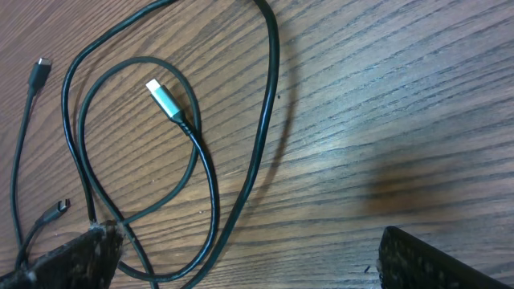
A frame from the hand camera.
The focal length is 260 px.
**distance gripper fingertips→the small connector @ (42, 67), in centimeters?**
27.3

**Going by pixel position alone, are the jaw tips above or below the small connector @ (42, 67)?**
below

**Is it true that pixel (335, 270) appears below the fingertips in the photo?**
yes

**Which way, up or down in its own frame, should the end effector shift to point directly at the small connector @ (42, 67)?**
up

